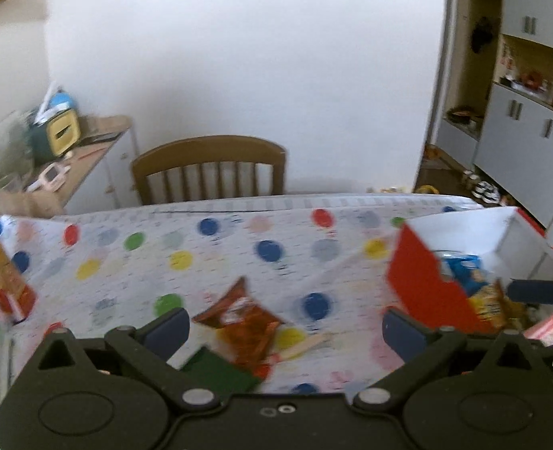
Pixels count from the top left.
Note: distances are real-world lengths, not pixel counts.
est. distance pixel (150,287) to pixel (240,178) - 53 centimetres
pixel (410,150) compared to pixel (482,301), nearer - Pixel (482,301)
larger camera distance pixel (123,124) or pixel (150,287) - Pixel (123,124)
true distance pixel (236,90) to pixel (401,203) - 74 centimetres
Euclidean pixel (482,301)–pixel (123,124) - 118 centimetres
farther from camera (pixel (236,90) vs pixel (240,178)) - Pixel (236,90)
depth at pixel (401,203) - 58 centimetres
